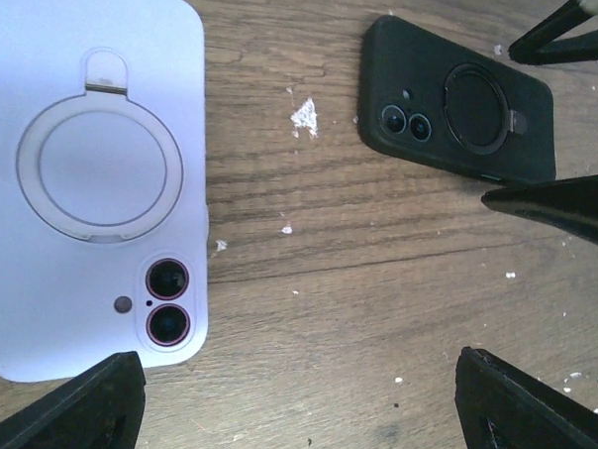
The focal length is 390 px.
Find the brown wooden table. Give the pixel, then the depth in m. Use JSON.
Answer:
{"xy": [324, 319], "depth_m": 0.192}

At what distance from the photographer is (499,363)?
0.263 ft

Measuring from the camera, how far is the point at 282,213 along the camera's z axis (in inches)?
7.39

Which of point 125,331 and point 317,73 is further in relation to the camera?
point 317,73

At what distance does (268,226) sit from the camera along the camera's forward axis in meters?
0.18

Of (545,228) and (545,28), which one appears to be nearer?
(545,28)

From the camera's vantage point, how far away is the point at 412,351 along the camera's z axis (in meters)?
0.21

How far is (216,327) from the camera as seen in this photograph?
170mm

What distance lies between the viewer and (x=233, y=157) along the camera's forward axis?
180mm

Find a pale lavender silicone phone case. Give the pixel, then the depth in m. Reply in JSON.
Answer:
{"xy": [95, 180], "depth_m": 0.144}

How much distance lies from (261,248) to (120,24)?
108mm

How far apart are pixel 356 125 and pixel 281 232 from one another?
0.07 m

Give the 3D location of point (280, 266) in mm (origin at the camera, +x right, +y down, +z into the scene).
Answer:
(-9, 20, 185)

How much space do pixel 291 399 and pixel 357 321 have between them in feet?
0.17

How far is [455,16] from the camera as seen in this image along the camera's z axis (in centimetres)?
25.0

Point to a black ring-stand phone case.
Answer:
(456, 115)

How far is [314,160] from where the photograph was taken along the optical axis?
197mm

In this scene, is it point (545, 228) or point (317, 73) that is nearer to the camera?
point (317, 73)

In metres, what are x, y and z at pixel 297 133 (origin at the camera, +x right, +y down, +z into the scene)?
(-0.001, -0.045, 0.195)

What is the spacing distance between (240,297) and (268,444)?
6.9cm
